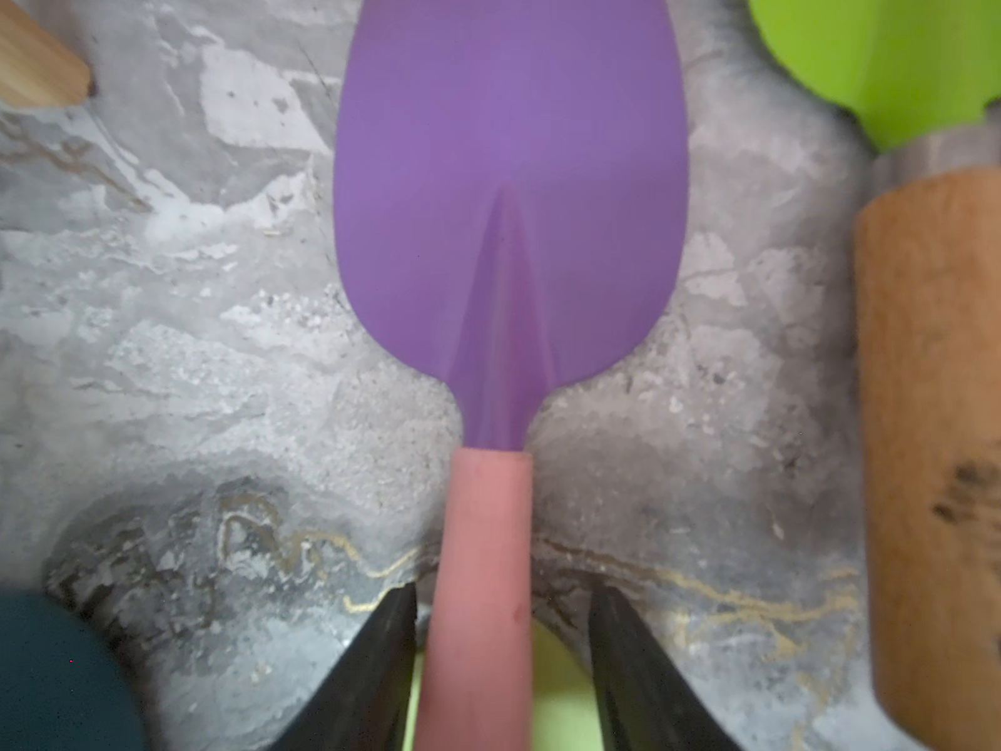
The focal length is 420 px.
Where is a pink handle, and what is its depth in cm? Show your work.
Location: (474, 705)
Opposite edges: (434, 599), (529, 602)
Size in pixels = √((529 − 434)² + (602 − 599)²) = 95 px
True size ≈ 1.8 cm
Depth = focal length × true size ÷ size in pixels = 420 × 1.8 ÷ 95 = 8.0 cm
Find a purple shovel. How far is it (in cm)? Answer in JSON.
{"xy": [512, 152], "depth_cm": 8.8}
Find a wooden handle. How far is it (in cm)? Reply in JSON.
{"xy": [978, 666], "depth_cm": 5.6}
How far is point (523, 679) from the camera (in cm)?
7.6
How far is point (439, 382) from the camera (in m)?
0.098
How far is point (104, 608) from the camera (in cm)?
11.6
